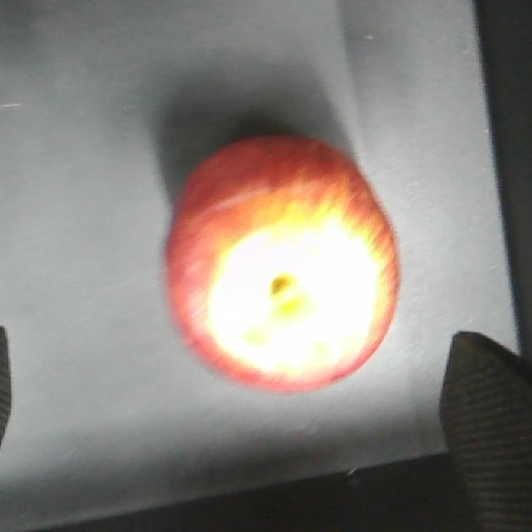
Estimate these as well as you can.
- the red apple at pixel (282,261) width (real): 6.8 cm.
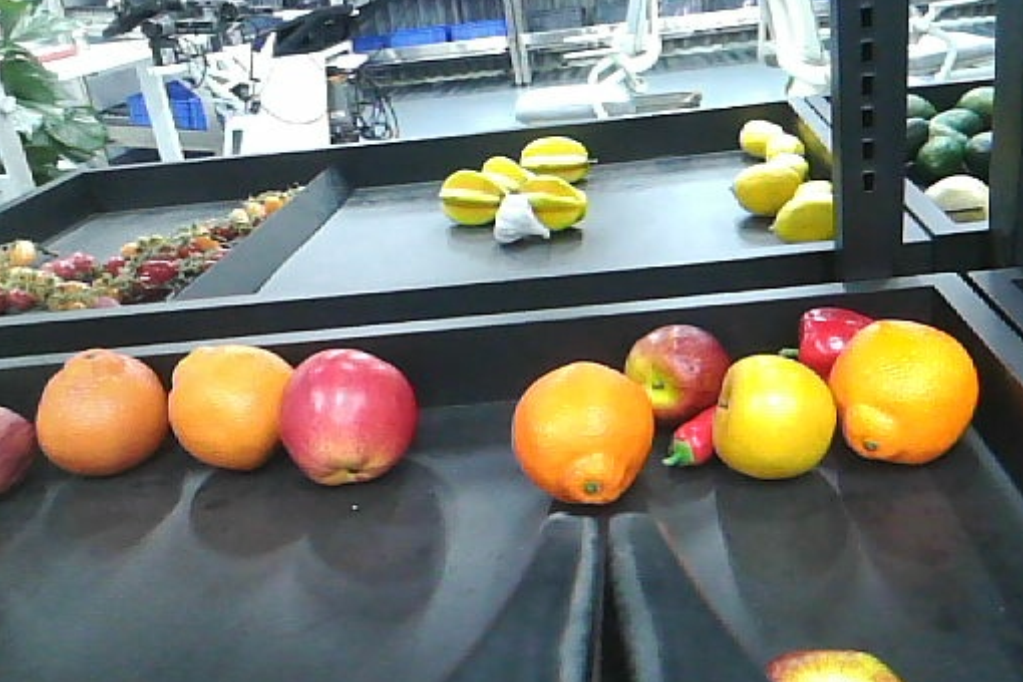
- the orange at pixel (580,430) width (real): 9.2 cm.
